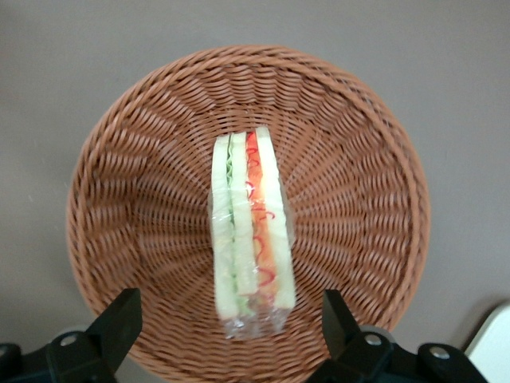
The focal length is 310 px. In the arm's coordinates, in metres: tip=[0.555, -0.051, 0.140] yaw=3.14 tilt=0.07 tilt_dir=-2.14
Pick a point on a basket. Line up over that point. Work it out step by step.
Basket: at (151, 135)
Spot straight below the gripper: (235, 281)
Gap right in the picture ≈ -0.073 m
Gap up in the picture ≈ 0.095 m
Picture right, in the arm's axes = (cos(yaw), sin(yaw)) = (cos(3.14), sin(3.14)) = (-1.000, 0.002)
Picture up, in the arm's axes = (-sin(yaw), cos(yaw)) = (-0.002, -1.000)
Move = gap right × picture right + gap up × picture up = -0.073 × (-1.000, 0.002) + 0.095 × (-0.002, -1.000) = (0.073, -0.095) m
Goal = tip + move = (0.555, -0.051) + (0.073, -0.095) = (0.628, -0.146) m
Length of the move = √(0.073² + (-0.095)²) = 0.120 m
Lined up before the move (within 0.02 m)? 0.120 ≥ 0.02, so no
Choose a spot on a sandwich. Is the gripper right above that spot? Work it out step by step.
Sandwich: at (249, 228)
Spot straight below the gripper: (235, 281)
Gap right in the picture ≈ 0.009 m
Gap up in the picture ≈ 0.026 m
Picture right, in the arm's axes = (cos(yaw), sin(yaw)) = (cos(3.14), sin(3.14)) = (-1.000, 0.002)
Picture up, in the arm's axes = (-sin(yaw), cos(yaw)) = (-0.002, -1.000)
Move = gap right × picture right + gap up × picture up = 0.009 × (-1.000, 0.002) + 0.026 × (-0.002, -1.000) = (-0.009, -0.026) m
Goal = tip + move = (0.555, -0.051) + (-0.009, -0.026) = (0.546, -0.077) m
Length of the move = √((-0.009)² + (-0.026)²) = 0.028 m
Lined up (within 0.02 m)? 0.028 ≥ 0.02, so no
